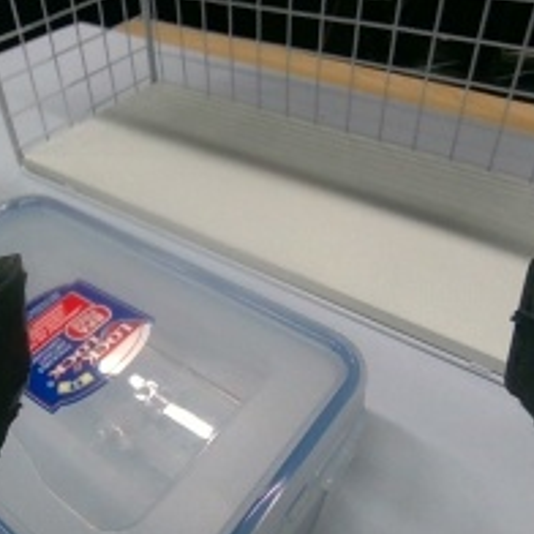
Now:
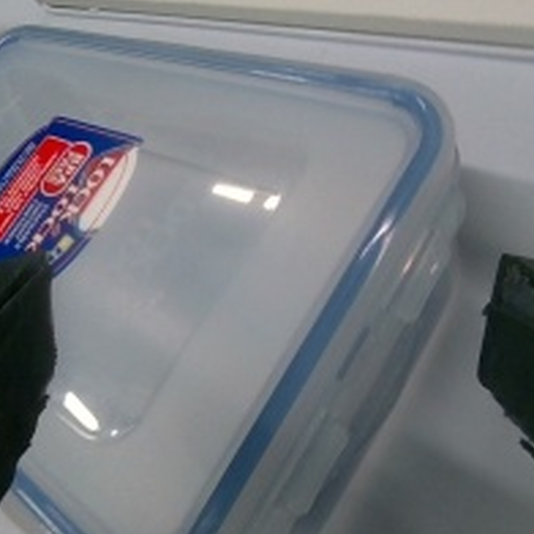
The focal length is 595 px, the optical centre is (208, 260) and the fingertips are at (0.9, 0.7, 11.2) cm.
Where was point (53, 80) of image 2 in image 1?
[74, 250]
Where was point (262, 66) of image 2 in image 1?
[242, 294]
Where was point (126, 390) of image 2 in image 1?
[131, 499]
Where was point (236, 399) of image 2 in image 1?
[209, 525]
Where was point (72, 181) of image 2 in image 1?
[93, 333]
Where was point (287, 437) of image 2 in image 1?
out of view
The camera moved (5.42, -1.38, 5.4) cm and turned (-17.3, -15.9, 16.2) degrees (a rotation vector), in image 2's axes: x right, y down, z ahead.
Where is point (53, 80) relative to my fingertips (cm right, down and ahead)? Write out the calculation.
Match in image 1: (74, 250)
Lens distortion: small
Without the rotation = (74, 250) rotated by (17.3, 15.9, -16.2) degrees = (215, 83)
Shift in x = 215 − 53 = 162 px
Pixels from centre = 215 − 208 = 7 px
Depth = (focal length × move right − pixels from centre × move ahead) / shift = (595 × 5.42 − 7 × 5.4) / 162 = (3224.9 − 37.8) / 162 = 3187.1 / 162 = 19.7 cm
Right of the camera = (x − centre x) × depth / focal length = (53 − 208) × 19.7 / 595 = -5.1 cm
Down from the camera = (y − centre y) × depth / focal length = (80 − 260) × 19.7 / 595 = -6.0 cm
From the fingertips = (right, down, depth) − fingertips = (-5.1, -6.0, 19.7) − (0.9, 0.7, 11.2) = (-6.0, -6.7, 8.5) cm
Between the fingers? no
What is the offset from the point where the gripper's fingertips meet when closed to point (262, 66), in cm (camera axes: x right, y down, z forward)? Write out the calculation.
Match in image 1: (242, 294)
Lens distortion: small
Without the rotation = (242, 294) rotated by (17.3, 15.9, -16.2) degrees = (400, 72)
Shift in x = 400 − 262 = 138 px
Pixels from centre = 400 − 208 = 192 px
Depth = (focal length × move right − pixels from centre × move ahead) / shift = (595 × 5.42 − 192 × 5.4) / 138 = (3224.9 − 1036.8) / 138 = 2188.1 / 138 = 15.9 cm
Right of the camera = (x − centre x) × depth / focal length = (262 − 208) × 15.9 / 595 = 1.4 cm
Down from the camera = (y − centre y) × depth / focal length = (66 − 260) × 15.9 / 595 = -5.2 cm
From the fingertips = (right, down, depth) − fingertips = (1.4, -5.2, 15.9) − (0.9, 0.7, 11.2) = (0.5, -5.9, 4.7) cm
Between the fingers? no
